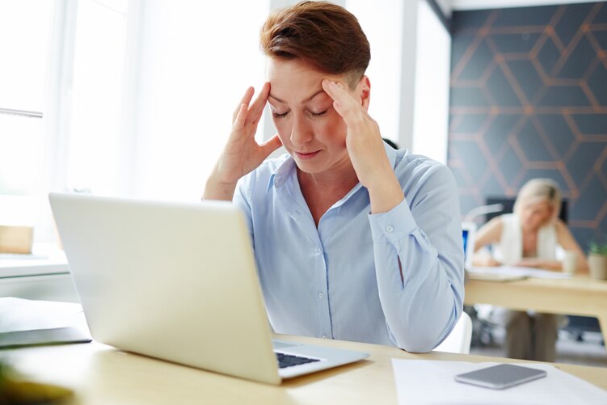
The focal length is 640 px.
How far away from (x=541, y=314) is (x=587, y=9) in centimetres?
387

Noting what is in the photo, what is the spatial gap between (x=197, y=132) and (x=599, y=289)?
6.33 feet

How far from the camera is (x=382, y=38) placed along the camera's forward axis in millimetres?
4932

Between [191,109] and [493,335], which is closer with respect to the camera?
[191,109]

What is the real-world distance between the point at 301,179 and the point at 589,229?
216 inches

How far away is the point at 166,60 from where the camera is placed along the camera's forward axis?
3.12m

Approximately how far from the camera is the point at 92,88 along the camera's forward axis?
2.93 m

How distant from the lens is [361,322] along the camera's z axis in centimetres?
137

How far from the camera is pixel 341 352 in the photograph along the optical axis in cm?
97

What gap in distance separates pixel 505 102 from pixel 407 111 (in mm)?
1907

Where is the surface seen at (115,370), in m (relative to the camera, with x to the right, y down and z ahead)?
(-0.24, 0.22, 0.83)

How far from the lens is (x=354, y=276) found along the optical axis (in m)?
1.37

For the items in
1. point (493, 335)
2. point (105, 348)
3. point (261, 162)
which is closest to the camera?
point (105, 348)

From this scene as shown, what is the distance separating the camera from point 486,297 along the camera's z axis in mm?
3053

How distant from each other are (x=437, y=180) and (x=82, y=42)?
208 centimetres

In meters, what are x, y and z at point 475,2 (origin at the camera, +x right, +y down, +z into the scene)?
(1.81, -2.11, 6.77)

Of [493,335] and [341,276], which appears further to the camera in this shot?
[493,335]

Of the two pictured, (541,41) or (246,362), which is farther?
(541,41)

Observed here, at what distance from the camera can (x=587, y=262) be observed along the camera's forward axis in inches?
157

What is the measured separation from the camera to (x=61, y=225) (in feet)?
2.96

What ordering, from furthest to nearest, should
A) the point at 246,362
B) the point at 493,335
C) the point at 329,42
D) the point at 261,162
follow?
the point at 493,335, the point at 261,162, the point at 329,42, the point at 246,362

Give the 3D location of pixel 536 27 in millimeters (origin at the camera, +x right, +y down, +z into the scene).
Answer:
(2358, -1777, 6533)

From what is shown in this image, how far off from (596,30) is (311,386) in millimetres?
6521
